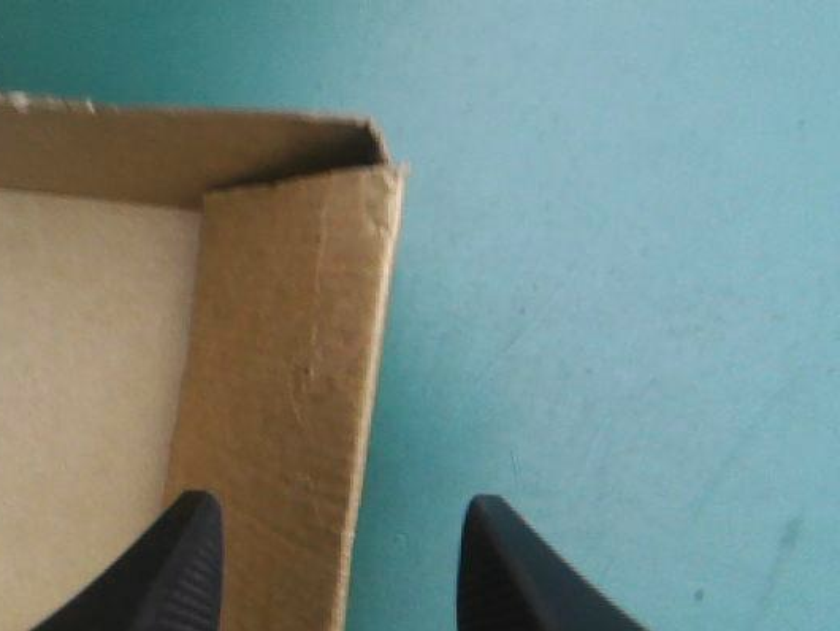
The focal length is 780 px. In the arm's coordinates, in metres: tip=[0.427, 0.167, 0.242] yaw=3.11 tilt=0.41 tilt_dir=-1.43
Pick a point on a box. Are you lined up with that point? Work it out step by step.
Box: at (102, 309)
Going straight down, the gripper lands at: (352, 499)
Offset right in the picture ≈ -0.094 m
Offset up in the picture ≈ 0.048 m
Picture right, in the arm's axes = (cos(yaw), sin(yaw)) = (cos(3.11), sin(3.11)) = (-1.000, 0.032)
Picture up, in the arm's axes = (-sin(yaw), cos(yaw)) = (-0.032, -1.000)
Move = offset right × picture right + offset up × picture up = -0.094 × (-1.000, 0.032) + 0.048 × (-0.032, -1.000) = (0.092, -0.051) m
New position = tip + move = (0.427, 0.167) + (0.092, -0.051) = (0.519, 0.116) m
Length of the move = √(0.092² + (-0.051)²) = 0.105 m
Lined up (within 0.02 m)? 0.105 ≥ 0.02, so no
